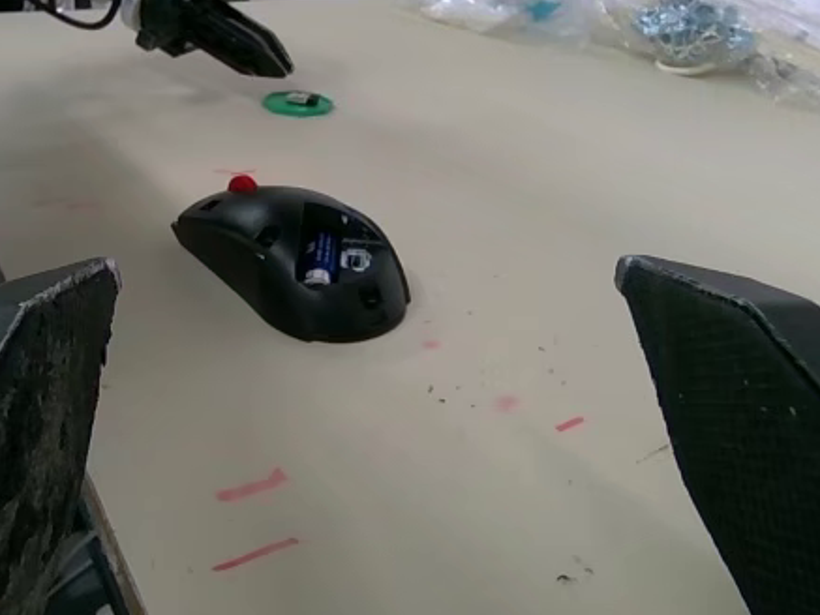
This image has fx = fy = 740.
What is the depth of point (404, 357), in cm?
25.6
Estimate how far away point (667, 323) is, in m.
0.09
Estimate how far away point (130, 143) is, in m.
0.43
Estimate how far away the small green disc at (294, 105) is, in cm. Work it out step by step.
Real span ≈ 4.8 cm
Endpoints: (263, 105), (333, 105)
Span in pixels = 333 - 263 = 70 px
Depth = focal length × real span / span in pixels = 740 × 4.8 / 70 = 50.7 cm
